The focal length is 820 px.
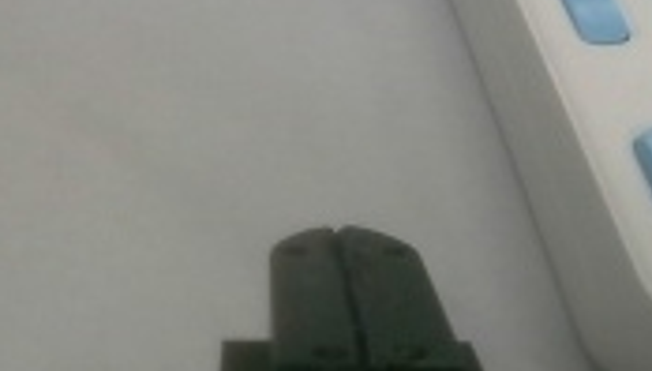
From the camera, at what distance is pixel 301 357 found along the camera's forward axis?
78 mm

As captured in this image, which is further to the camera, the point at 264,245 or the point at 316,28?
the point at 316,28

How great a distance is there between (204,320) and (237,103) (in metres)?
0.06

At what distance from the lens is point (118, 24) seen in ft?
0.67

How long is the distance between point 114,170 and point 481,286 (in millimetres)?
84

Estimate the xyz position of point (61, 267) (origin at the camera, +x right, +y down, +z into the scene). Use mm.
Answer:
(-55, 17, 165)

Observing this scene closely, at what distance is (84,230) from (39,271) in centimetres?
1.3

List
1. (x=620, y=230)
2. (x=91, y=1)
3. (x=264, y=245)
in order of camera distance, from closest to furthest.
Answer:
(x=620, y=230) < (x=264, y=245) < (x=91, y=1)

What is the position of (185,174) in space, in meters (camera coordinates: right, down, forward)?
(-0.032, -0.002, 0.181)

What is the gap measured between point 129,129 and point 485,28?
0.285 ft

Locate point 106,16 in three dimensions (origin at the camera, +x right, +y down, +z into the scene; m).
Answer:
(-0.056, -0.043, 0.205)

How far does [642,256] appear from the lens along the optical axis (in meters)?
0.15

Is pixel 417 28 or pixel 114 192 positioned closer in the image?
pixel 114 192

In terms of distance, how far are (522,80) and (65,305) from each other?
0.354 feet

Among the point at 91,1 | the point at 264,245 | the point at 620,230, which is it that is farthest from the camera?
the point at 91,1

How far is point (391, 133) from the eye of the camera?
0.640ft

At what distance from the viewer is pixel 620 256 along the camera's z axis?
151 mm

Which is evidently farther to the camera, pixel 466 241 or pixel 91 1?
pixel 91 1

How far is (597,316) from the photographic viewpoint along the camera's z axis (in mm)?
160

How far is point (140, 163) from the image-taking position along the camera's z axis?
182mm

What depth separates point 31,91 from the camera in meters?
0.19

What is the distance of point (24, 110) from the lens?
0.19m

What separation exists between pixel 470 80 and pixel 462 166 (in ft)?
0.09
